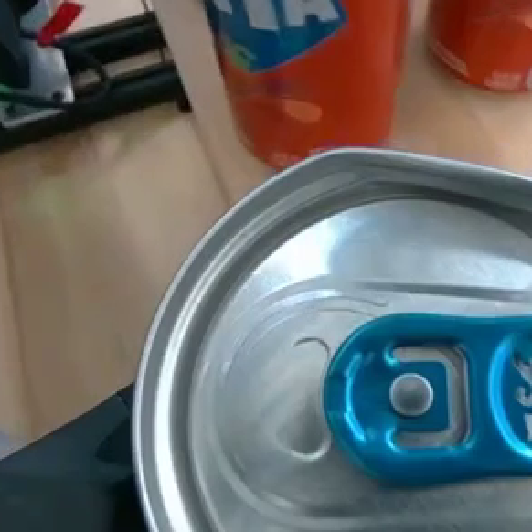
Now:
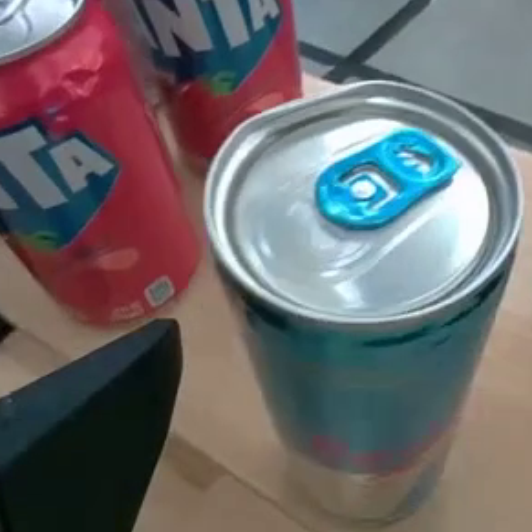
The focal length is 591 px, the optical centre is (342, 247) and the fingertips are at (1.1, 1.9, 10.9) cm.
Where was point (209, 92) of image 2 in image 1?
out of view
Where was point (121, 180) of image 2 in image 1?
[340, 34]
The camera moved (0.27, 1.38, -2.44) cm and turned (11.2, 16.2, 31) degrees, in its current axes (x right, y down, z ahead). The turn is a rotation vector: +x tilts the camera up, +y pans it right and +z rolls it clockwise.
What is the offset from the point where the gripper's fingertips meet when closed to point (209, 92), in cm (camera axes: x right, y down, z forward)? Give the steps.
Match in image 1: out of view, so can't triangulate
Depth by eye ~ 23.8 cm
Right of the camera = (x - centre x) * depth / focal length = (209 - 342) * 23.8 / 591 = -5.4 cm
Down from the camera = (y - centre y) * depth / focal length = (92 - 247) * 23.8 / 591 = -6.2 cm
Offset = (right, down, depth) - fingertips = (-5.4, -6.2, 23.8) - (1.1, 1.9, 10.9) = (-6.5, -8.1, 12.9) cm
Would closing now pinch that exact spot? no
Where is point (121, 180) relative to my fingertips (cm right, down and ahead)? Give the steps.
Match in image 1: (340, 34)
Lens distortion: small
Corrected for the turn = (340, 34) rotated by (-11.2, -16.2, -31) degrees = (97, 220)
Disparity in y = 220 - 180 = 40 px
Pixels from centre = 220 - 247 = -27 px
Depth = (focal length * move down - pixels from centre * move ahead) / disparity = (591 * 1.38 - (-27) * (-2.44)) / 40 = (815.58 - 65.88) / 40 = 749.7 / 40 = 18.7 cm
Right of the camera = (x - centre x) * depth / focal length = (121 - 342) * 18.7 / 591 = -7.0 cm
Down from the camera = (y - centre y) * depth / focal length = (180 - 247) * 18.7 / 591 = -2.1 cm
Offset = (right, down, depth) - fingertips = (-7.0, -2.1, 18.7) - (1.1, 1.9, 10.9) = (-8.1, -4.0, 7.8) cm
Would closing now pinch that exact spot? no
